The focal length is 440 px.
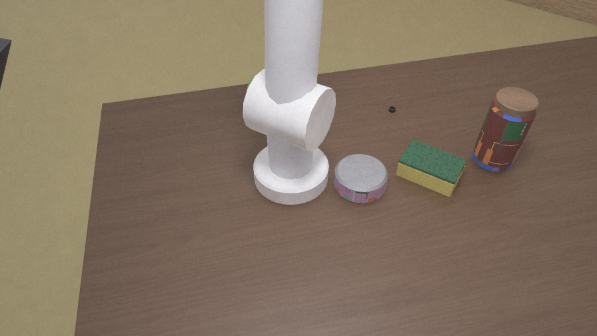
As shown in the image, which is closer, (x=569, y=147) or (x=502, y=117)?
(x=502, y=117)

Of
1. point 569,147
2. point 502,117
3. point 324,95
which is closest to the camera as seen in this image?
point 324,95

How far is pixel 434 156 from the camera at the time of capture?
725 millimetres

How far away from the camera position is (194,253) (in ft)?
2.082

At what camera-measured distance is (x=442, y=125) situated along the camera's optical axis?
838 millimetres

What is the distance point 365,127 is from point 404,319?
0.384 metres

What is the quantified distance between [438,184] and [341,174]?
0.156 meters

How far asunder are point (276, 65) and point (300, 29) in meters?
0.058

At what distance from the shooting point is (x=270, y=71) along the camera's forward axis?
573 millimetres

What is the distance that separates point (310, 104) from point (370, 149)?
0.799ft

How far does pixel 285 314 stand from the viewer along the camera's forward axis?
56.8 centimetres

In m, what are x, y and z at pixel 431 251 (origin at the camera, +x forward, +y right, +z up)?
(0.636, 0.192, -0.121)

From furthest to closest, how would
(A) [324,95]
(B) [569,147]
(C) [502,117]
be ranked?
(B) [569,147], (C) [502,117], (A) [324,95]

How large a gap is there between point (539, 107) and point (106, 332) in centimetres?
85.8

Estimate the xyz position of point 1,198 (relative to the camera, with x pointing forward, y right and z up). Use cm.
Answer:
(187.2, -126.3, -12.9)

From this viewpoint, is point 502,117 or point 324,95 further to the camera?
point 502,117

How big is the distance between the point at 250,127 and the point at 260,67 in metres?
2.030

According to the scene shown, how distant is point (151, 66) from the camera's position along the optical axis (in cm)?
260.4

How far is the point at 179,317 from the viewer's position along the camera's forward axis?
22.24 inches

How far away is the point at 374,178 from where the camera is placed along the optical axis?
2.268ft

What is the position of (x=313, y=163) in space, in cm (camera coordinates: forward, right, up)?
(71.5, 2.4, 0.7)

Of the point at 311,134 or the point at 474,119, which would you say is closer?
the point at 311,134

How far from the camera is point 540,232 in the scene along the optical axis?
660 millimetres
